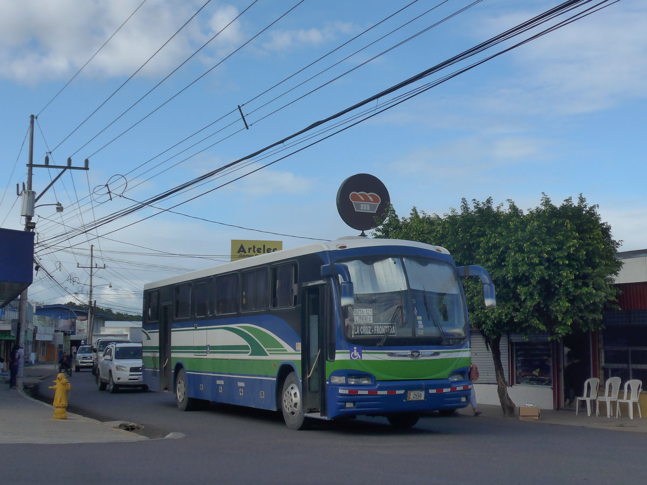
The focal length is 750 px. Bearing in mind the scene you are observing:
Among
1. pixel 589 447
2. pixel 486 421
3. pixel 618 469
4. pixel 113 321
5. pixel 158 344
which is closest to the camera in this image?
pixel 618 469

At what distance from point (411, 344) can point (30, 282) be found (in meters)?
11.7

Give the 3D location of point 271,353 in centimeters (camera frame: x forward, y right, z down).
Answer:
(1479, -103, 219)

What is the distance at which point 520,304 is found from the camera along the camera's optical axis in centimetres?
1850

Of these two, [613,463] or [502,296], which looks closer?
[613,463]

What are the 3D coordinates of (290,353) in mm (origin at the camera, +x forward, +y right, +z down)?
(14070, -614, 2086)

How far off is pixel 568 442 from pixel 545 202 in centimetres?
745

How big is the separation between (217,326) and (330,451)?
694cm

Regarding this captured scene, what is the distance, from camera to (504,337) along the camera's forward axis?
945 inches

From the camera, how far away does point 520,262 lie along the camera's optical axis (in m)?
17.9

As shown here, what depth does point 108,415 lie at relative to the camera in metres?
18.5

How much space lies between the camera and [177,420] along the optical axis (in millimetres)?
16938

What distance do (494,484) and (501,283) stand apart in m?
10.8

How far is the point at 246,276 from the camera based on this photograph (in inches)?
632

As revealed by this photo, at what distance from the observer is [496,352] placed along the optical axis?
20094 millimetres

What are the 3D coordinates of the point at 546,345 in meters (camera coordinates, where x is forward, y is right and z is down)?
(22.33, 6.68, 3.07)

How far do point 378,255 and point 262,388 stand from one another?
4.06m

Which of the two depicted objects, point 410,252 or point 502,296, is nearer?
point 410,252

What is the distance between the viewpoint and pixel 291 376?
557 inches

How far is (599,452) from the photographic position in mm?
11367

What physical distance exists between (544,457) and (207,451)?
15.9 feet

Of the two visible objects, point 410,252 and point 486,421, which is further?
point 486,421

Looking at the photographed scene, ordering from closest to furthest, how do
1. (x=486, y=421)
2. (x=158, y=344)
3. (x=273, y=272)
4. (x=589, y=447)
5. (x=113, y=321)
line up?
1. (x=589, y=447)
2. (x=273, y=272)
3. (x=486, y=421)
4. (x=158, y=344)
5. (x=113, y=321)
